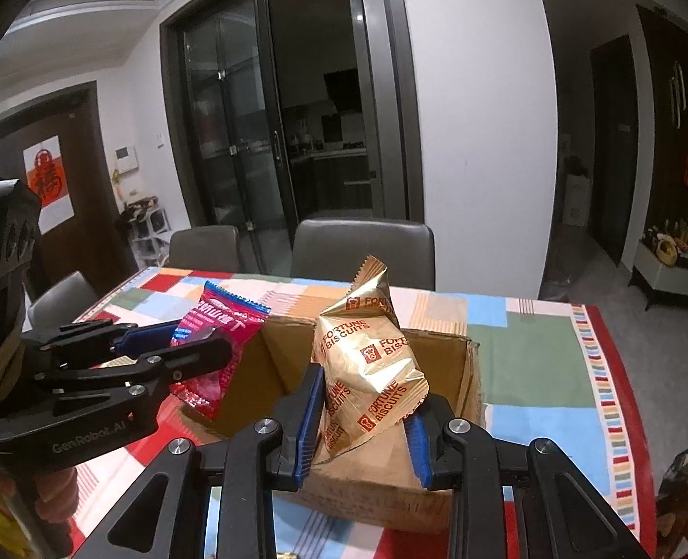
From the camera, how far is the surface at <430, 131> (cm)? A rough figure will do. approx. 106 cm
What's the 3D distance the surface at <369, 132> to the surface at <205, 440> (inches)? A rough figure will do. approx. 60 in
